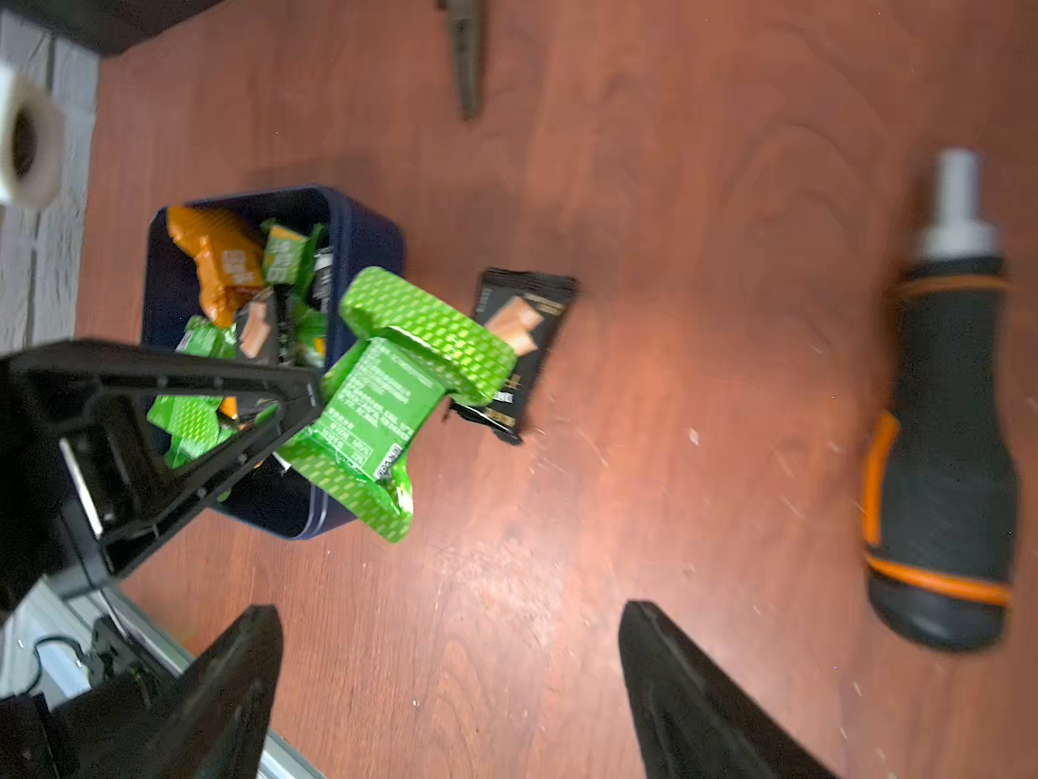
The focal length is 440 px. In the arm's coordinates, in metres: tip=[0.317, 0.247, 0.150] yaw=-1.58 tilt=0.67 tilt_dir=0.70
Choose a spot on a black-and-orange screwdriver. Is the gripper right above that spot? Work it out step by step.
Black-and-orange screwdriver: pixel (943, 439)
Where the gripper would land: (590, 502)
Error right in the image ≈ 0.118 m
Error up in the image ≈ 0.037 m
Image right, in the arm's axes = (cos(yaw), sin(yaw)) = (cos(-1.58), sin(-1.58)) = (-0.009, -1.000)
Image up, in the arm's axes = (-sin(yaw), cos(yaw)) = (1.000, -0.009)
Move = error right × image right + error up × image up = 0.118 × (-0.009, -1.000) + 0.037 × (1.000, -0.009) = (0.036, -0.118) m
Goal = tip + move = (0.317, 0.247) + (0.036, -0.118) = (0.353, 0.129) m
Length of the move = √(0.036² + (-0.118)²) = 0.123 m
Lined up (within 0.02 m)? 0.123 ≥ 0.02, so no
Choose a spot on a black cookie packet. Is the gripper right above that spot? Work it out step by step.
Black cookie packet: pixel (525, 317)
Where the gripper would land: (590, 502)
Error right in the image ≈ -0.029 m
Error up in the image ≈ 0.088 m
Image right, in the arm's axes = (cos(yaw), sin(yaw)) = (cos(-1.58), sin(-1.58)) = (-0.009, -1.000)
Image up, in the arm's axes = (-sin(yaw), cos(yaw)) = (1.000, -0.009)
Move = error right × image right + error up × image up = -0.029 × (-0.009, -1.000) + 0.088 × (1.000, -0.009) = (0.088, 0.028) m
Goal = tip + move = (0.317, 0.247) + (0.088, 0.028) = (0.405, 0.275) m
Length of the move = √(0.088² + 0.028²) = 0.092 m
Lined up (within 0.02 m)? 0.092 ≥ 0.02, so no
